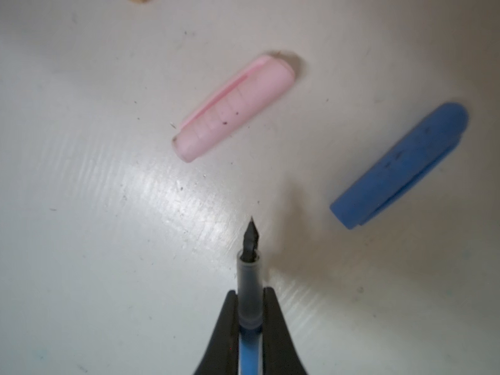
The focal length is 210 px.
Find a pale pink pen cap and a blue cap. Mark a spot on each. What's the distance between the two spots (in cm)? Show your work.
Pale pink pen cap: pixel (265, 78), depth ≈ 8.2 cm
Blue cap: pixel (434, 137), depth ≈ 7.9 cm
Gap in the image plane ≈ 6.7 cm
Depth gap = 8.2 − 7.9 = 0.3 cm
Total distance = √(gap in the image plane² + depth gap²) = √(6.7² + 0.3²) = 6.7 cm
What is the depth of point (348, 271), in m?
0.105
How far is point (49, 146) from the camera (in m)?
0.112
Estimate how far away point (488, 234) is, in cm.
9.3
